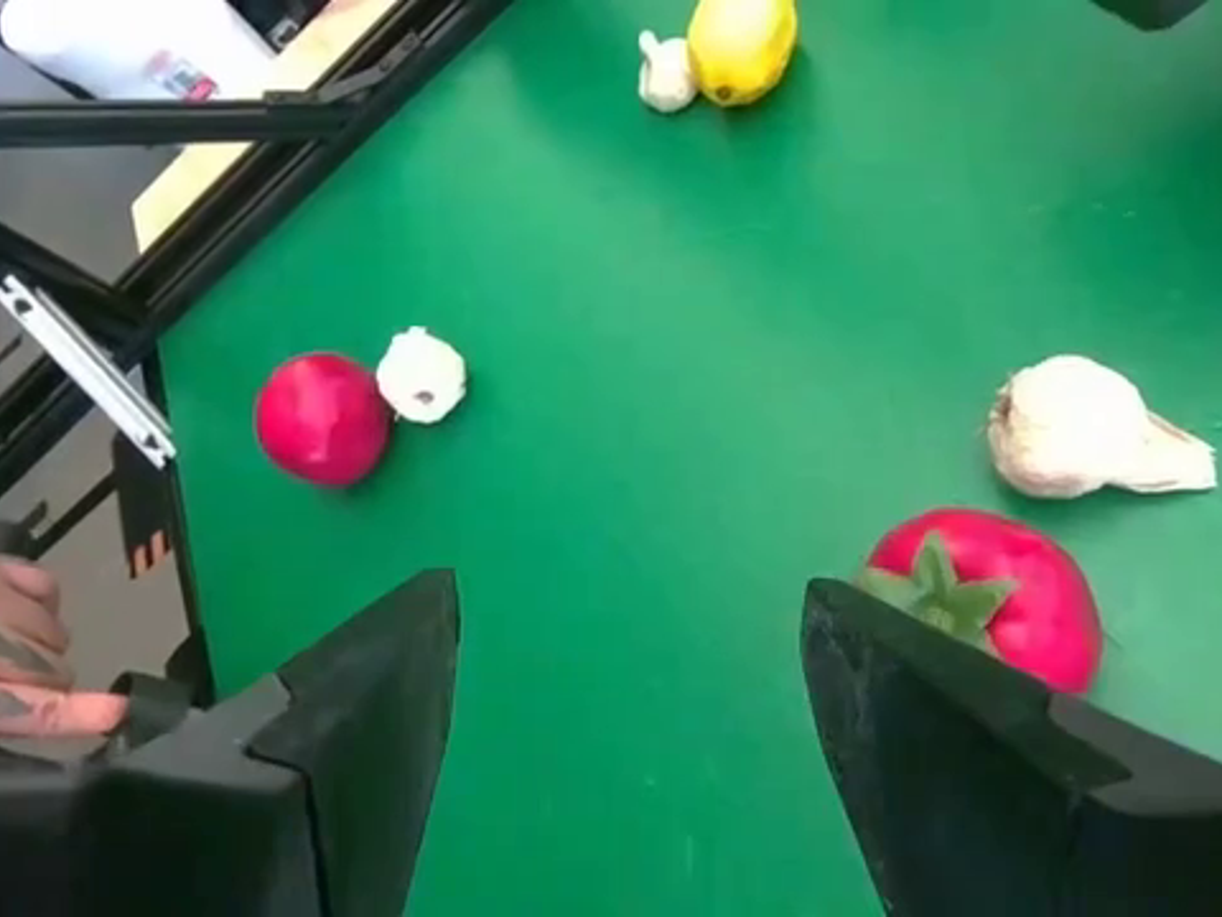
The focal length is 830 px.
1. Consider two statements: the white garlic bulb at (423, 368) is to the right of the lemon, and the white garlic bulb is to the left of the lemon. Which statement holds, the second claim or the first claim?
the second claim
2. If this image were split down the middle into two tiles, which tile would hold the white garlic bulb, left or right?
left
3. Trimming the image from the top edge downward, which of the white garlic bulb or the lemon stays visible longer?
the white garlic bulb
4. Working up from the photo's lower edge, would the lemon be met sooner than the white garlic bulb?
no
